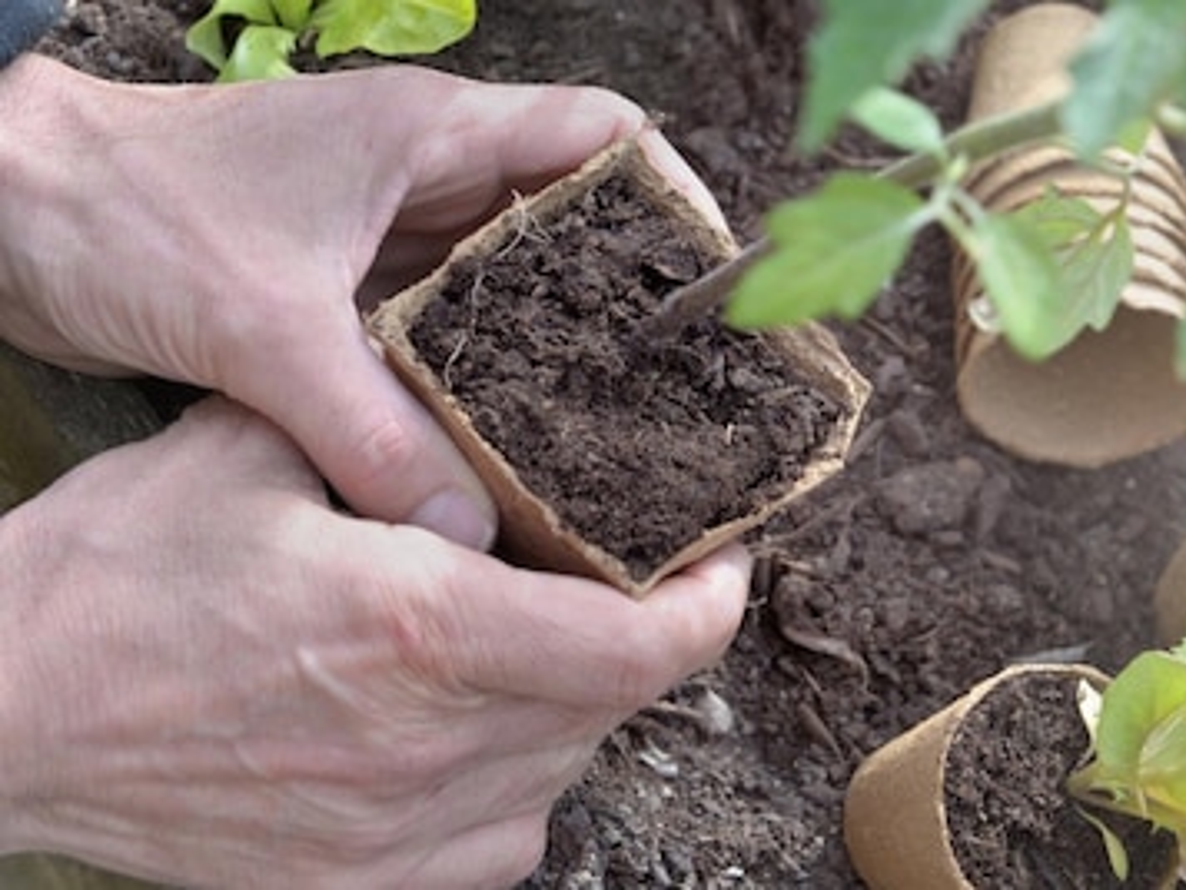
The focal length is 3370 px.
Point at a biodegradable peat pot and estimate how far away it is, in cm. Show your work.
Pixel: (616, 393)
Endpoints: (456, 247), (775, 506)
Apparent span = √((775 − 456)² + (506 − 247)²) = 411 px
Real span ≈ 7.9 cm
Distance from the camera = focal length × real span / apparent span = 3370 × 7.9 / 411 = 64.8 cm
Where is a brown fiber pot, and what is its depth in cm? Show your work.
Pixel: (503, 479)
Endpoints: (370, 320), (855, 420)
Apparent span = √((855 − 370)² + (420 − 320)²) = 495 px
Real span ≈ 9.6 cm
Distance from the camera = focal length × real span / apparent span = 3370 × 9.6 / 495 = 65.4 cm
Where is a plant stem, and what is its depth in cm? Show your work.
Pixel: (898, 174)
Endpoints: (646, 323), (1058, 101)
Apparent span = √((1058 − 646)² + (323 − 101)²) = 468 px
Real span ≈ 7.7 cm
Distance from the camera = focal length × real span / apparent span = 3370 × 7.7 / 468 = 55.4 cm
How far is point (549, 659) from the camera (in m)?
0.64
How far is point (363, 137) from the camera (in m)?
0.67
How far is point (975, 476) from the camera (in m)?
0.84
